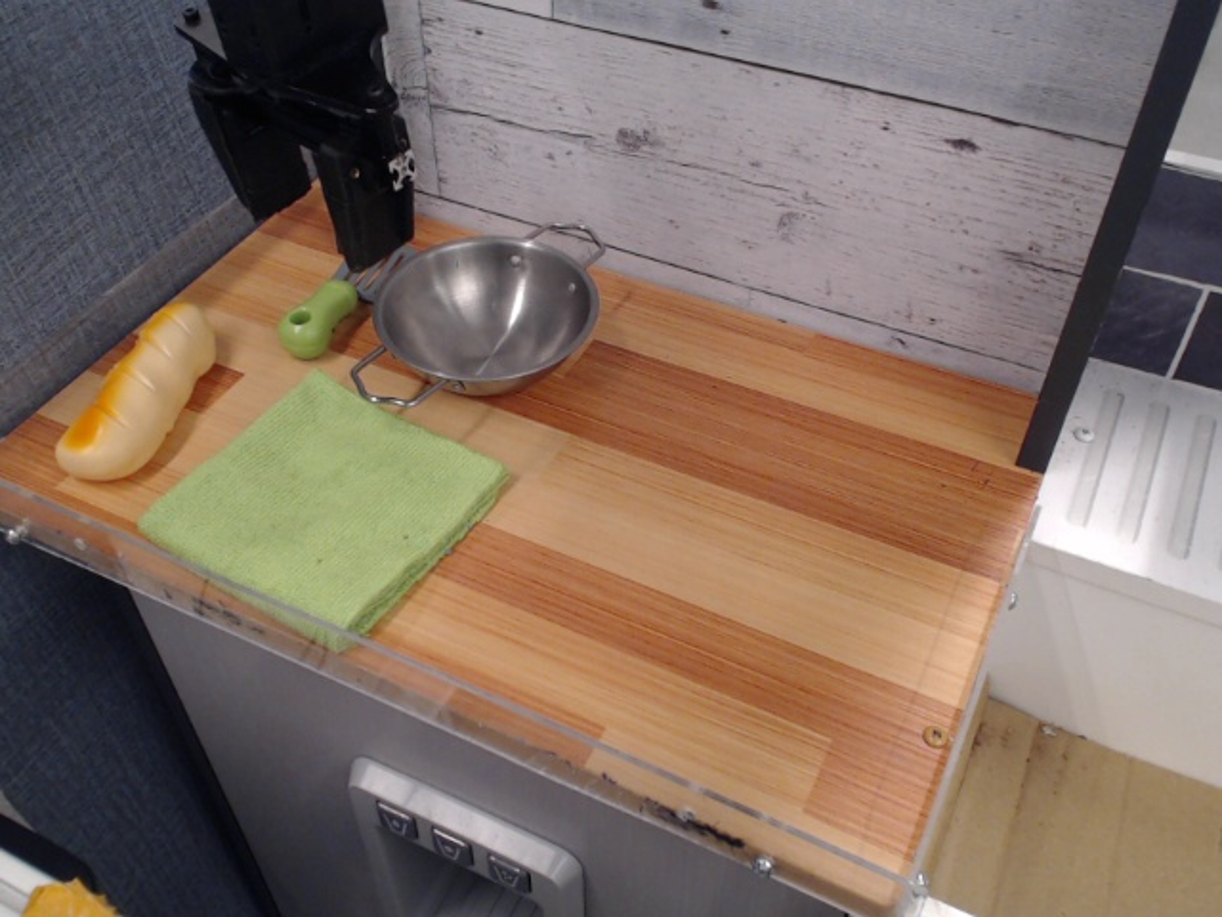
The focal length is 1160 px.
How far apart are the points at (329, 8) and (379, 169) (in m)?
0.05
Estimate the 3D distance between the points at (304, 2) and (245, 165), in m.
0.08
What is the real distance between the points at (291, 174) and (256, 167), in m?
0.02
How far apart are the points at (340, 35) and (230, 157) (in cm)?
6.7
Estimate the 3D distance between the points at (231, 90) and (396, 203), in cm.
6.8
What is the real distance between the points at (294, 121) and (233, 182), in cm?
5.1
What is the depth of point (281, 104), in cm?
38.6
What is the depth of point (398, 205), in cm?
39.6
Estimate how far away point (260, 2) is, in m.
0.34
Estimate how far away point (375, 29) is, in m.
0.38
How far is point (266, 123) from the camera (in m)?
0.39
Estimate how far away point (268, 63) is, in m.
0.35
